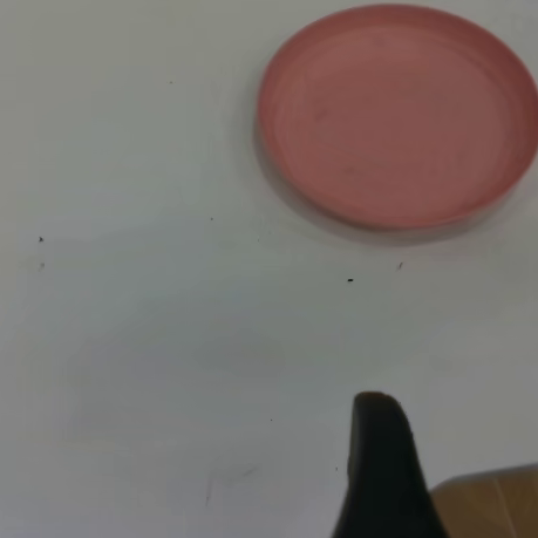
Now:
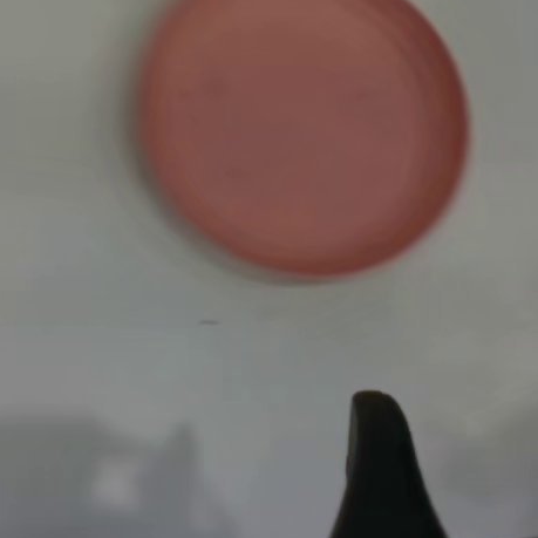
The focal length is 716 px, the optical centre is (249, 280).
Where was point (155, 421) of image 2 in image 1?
[320, 356]
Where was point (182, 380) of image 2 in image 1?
[337, 323]
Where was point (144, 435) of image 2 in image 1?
[313, 367]
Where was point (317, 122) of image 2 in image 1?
[414, 122]
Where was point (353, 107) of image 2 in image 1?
[443, 105]
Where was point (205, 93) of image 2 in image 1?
[320, 119]
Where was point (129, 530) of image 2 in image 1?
[313, 441]
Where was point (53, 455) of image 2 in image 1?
[243, 388]
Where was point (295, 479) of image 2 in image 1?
[452, 393]
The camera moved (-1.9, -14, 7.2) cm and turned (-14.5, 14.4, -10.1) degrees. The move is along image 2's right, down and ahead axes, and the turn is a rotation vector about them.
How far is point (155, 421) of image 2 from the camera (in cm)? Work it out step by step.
Same point in image 1: (320, 356)
Lens distortion: small
Corrected for the turn = (320, 356) rotated by (14.5, -14.4, 10.1) degrees = (140, 169)
Parallax in y = 169 − 421 = -252 px
Pixels from centre = 169 − 280 = -111 px
Depth = (focal length × move down − pixels from centre × move ahead) ÷ parallax = (716 × (-14) − (-111) × 7.2) ÷ (-252) = (-10024 − (-799.2)) ÷ (-252) = -9224.8 ÷ (-252) = 36.6 cm
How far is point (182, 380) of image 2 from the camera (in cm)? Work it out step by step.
Same point in image 1: (337, 323)
Lens distortion: small
Corrected for the turn = (337, 323) rotated by (14.5, -14.4, 10.1) degrees = (163, 139)
Parallax in y = 139 − 380 = -241 px
Pixels from centre = 139 − 280 = -141 px
Depth = (focal length × move down − pixels from centre × move ahead) ÷ parallax = (716 × (-14) − (-141) × 7.2) ÷ (-241) = (-10024 − (-1015.2)) ÷ (-241) = -9008.8 ÷ (-241) = 37.4 cm
